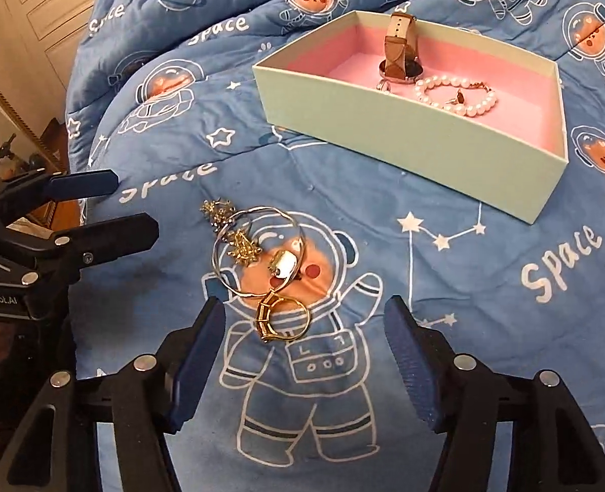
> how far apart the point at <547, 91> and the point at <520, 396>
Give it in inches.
9.9
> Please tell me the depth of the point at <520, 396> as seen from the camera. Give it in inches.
2.5
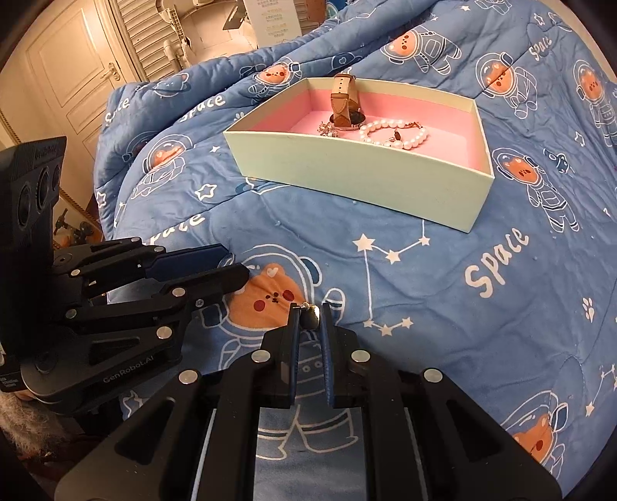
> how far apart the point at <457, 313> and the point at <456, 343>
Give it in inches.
0.7
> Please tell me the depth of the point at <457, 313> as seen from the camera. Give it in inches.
4.3
